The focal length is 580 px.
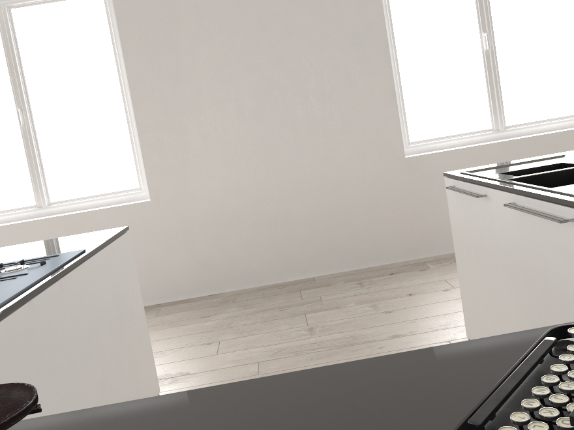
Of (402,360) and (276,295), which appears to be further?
(276,295)

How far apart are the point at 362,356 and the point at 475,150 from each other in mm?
2332

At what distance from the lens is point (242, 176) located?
4.55 meters

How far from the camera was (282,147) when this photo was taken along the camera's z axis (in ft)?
14.9

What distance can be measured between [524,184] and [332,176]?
272 cm

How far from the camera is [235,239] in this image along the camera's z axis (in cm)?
462

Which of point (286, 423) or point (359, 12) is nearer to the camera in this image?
point (286, 423)

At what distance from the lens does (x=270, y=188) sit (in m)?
4.58

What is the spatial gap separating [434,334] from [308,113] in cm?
210

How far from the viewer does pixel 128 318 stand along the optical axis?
2.40 m

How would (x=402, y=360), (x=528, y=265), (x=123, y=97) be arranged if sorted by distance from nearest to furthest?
1. (x=402, y=360)
2. (x=528, y=265)
3. (x=123, y=97)

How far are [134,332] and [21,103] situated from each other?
2924 mm

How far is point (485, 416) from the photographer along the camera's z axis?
52 centimetres

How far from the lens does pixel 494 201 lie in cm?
208

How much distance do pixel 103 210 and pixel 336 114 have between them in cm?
199

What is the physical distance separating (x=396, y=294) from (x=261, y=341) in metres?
1.00

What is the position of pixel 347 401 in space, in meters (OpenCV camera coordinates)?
(0.07, 0.21, 0.66)

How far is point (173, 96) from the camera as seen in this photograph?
4.44m

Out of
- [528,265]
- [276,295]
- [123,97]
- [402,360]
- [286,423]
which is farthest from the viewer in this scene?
[123,97]

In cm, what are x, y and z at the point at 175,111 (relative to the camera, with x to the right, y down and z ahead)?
(-87, -81, 446)

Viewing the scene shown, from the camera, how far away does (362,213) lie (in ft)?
15.2

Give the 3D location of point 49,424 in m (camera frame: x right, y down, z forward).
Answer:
(-0.29, 0.26, 0.73)
